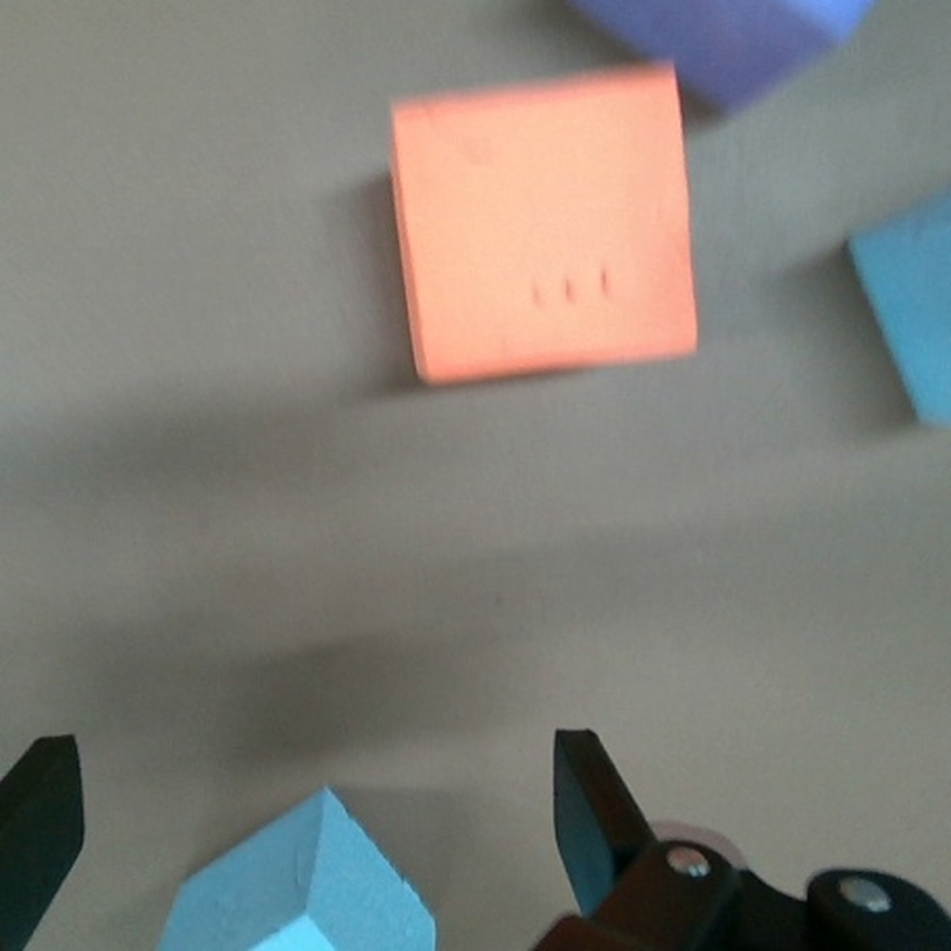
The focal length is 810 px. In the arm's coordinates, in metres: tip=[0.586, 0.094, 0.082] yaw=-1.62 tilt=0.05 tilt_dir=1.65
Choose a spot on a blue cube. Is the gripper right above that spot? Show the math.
Blue cube: at (737, 19)
Where the gripper would land: (347, 615)
Error right in the picture ≈ 0.096 m
Error up in the picture ≈ 0.154 m
Picture right, in the arm's axes = (cos(yaw), sin(yaw)) = (cos(-1.62), sin(-1.62)) = (-0.049, -0.999)
Picture up, in the arm's axes = (-sin(yaw), cos(yaw)) = (0.999, -0.049)
Move = error right × picture right + error up × picture up = 0.096 × (-0.049, -0.999) + 0.154 × (0.999, -0.049) = (0.149, -0.103) m
New position = tip + move = (0.586, 0.094) + (0.149, -0.103) = (0.735, -0.009) m
Length of the move = √(0.149² + (-0.103)²) = 0.181 m
Lined up (within 0.02 m)? 0.181 ≥ 0.02, so no
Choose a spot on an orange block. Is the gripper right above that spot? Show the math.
Orange block: at (540, 192)
Where the gripper would land: (347, 615)
Error right in the picture ≈ 0.048 m
Error up in the picture ≈ 0.114 m
Picture right, in the arm's axes = (cos(yaw), sin(yaw)) = (cos(-1.62), sin(-1.62)) = (-0.049, -0.999)
Picture up, in the arm's axes = (-sin(yaw), cos(yaw)) = (0.999, -0.049)
Move = error right × picture right + error up × picture up = 0.048 × (-0.049, -0.999) + 0.114 × (0.999, -0.049) = (0.112, -0.054) m
New position = tip + move = (0.586, 0.094) + (0.112, -0.054) = (0.698, 0.040) m
Length of the move = √(0.112² + (-0.054)²) = 0.124 m
Lined up (within 0.02 m)? 0.124 ≥ 0.02, so no
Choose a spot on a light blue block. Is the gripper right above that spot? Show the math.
Light blue block: at (945, 269)
Where the gripper would land: (347, 615)
Error right in the picture ≈ 0.146 m
Error up in the picture ≈ 0.097 m
Picture right, in the arm's axes = (cos(yaw), sin(yaw)) = (cos(-1.62), sin(-1.62)) = (-0.049, -0.999)
Picture up, in the arm's axes = (-sin(yaw), cos(yaw)) = (0.999, -0.049)
Move = error right × picture right + error up × picture up = 0.146 × (-0.049, -0.999) + 0.097 × (0.999, -0.049) = (0.090, -0.151) m
New position = tip + move = (0.586, 0.094) + (0.090, -0.151) = (0.676, -0.057) m
Length of the move = √(0.090² + (-0.151)²) = 0.176 m
Lined up (within 0.02 m)? 0.176 ≥ 0.02, so no
